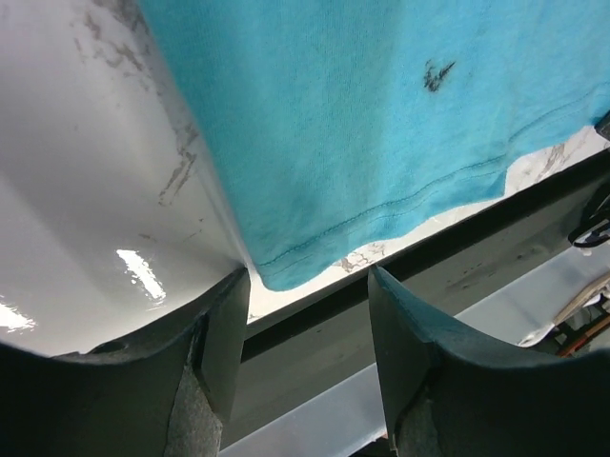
Which one is deeper in the image, point (204, 38) or point (588, 28)? Tell me briefly. Given point (588, 28) and point (204, 38), the farther one from the lens is point (588, 28).
depth of point (442, 77)
Tell me briefly. From where the picture was taken, point (442, 77) is about 12.2 cm away.
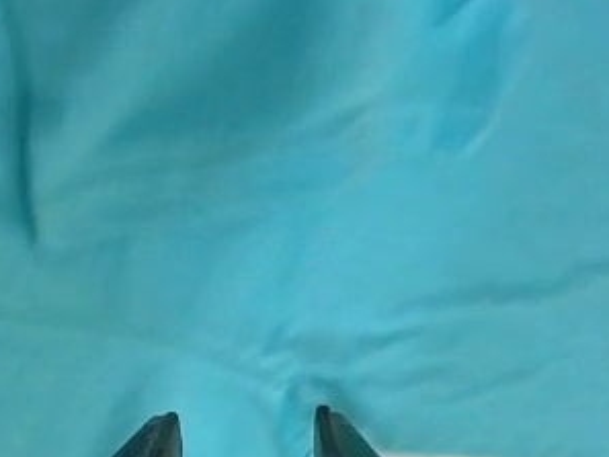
Which one is deeper in the image, point (226, 130) or point (601, 89)? Tell me briefly. Given point (601, 89) and point (226, 130), the farther one from the lens is point (601, 89).
depth of point (261, 404)
Tell me briefly. From where the picture was taken, point (261, 404) is about 30.5 cm away.
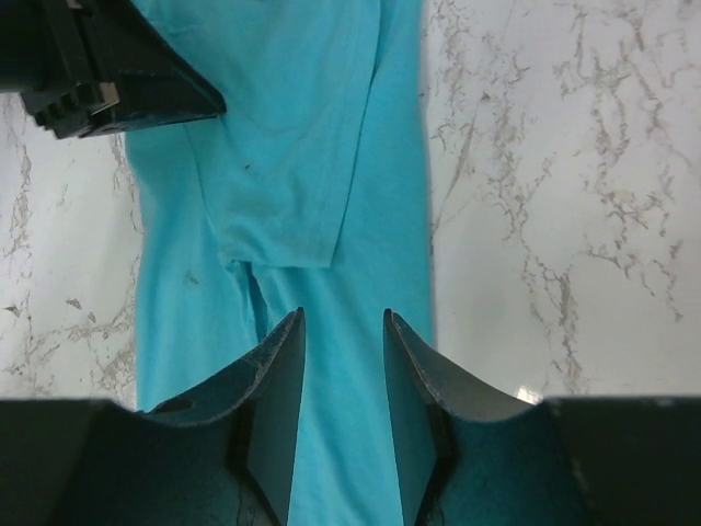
Which one is deeper in the image, point (633, 29) or point (198, 121)? Tell me briefly. Given point (198, 121) and point (633, 29), the farther one from the lens is point (198, 121).
depth of point (601, 241)
Tell me briefly. From where the picture was taken, point (601, 241) is about 22.2 cm away.
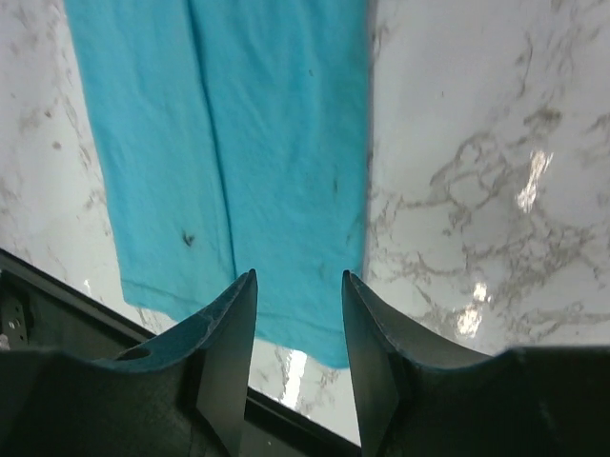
Which one is deeper in the image, point (217, 61) or point (131, 207)? Tell me briefly. Given point (131, 207) and point (217, 61), the farther one from the lens is point (131, 207).
depth of point (33, 135)
Tell me briefly. From where the picture was taken, point (33, 135) is about 31.5 cm away.
